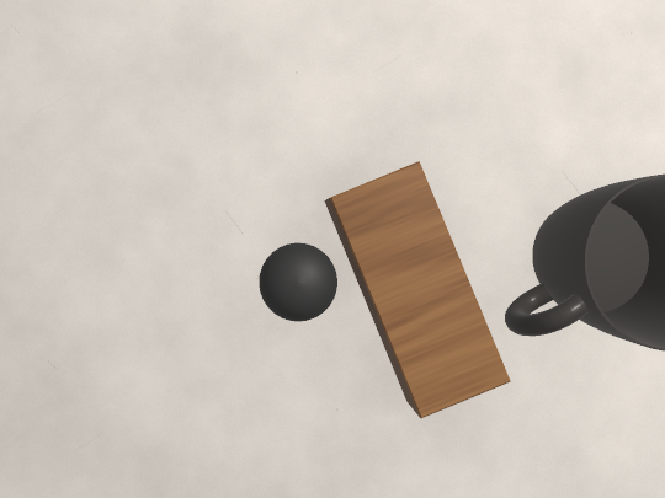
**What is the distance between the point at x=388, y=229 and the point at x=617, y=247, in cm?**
13.2 centimeters.

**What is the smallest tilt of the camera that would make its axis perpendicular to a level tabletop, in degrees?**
4°.

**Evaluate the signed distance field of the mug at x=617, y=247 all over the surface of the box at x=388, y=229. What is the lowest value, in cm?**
0.8 centimeters.

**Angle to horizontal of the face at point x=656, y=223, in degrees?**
83°.

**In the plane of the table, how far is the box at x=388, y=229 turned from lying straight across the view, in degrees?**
68°.

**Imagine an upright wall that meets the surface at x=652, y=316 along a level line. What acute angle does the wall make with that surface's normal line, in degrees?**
85°.

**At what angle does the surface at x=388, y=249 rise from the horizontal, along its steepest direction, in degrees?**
0°.

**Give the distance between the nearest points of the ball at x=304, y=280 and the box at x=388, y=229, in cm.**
1.0 centimeters.

